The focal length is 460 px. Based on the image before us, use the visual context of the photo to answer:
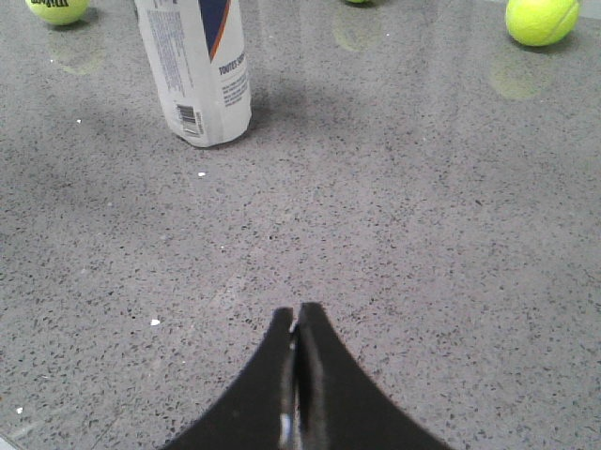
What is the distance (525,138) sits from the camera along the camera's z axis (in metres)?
0.39

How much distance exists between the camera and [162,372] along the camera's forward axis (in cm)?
25.5

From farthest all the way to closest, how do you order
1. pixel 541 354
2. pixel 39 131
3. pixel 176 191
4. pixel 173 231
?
pixel 39 131 → pixel 176 191 → pixel 173 231 → pixel 541 354

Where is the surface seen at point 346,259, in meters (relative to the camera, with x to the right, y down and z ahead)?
(0.032, 0.030, 0.304)

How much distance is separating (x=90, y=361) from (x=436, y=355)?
0.19 m

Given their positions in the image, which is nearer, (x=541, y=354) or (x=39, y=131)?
(x=541, y=354)

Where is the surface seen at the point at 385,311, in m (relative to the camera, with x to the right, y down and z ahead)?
(0.053, 0.058, 0.277)

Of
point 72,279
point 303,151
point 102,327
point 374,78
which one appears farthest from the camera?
point 374,78

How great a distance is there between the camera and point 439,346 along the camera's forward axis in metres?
0.26

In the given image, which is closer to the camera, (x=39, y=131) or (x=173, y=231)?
(x=173, y=231)

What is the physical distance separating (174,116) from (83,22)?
0.994ft

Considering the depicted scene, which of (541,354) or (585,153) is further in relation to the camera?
(585,153)

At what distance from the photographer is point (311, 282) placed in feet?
0.96

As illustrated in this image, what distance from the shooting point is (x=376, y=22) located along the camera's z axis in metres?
0.54

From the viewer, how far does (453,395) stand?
0.792 feet

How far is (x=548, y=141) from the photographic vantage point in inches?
15.04

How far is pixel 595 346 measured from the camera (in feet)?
0.84

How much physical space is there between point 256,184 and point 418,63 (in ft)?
0.77

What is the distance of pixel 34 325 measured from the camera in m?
0.28

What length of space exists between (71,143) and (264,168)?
0.17 metres

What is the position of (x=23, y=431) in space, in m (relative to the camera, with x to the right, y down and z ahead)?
(-0.139, 0.111, 0.236)

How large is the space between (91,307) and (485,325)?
0.771 ft

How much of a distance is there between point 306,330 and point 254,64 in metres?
0.43
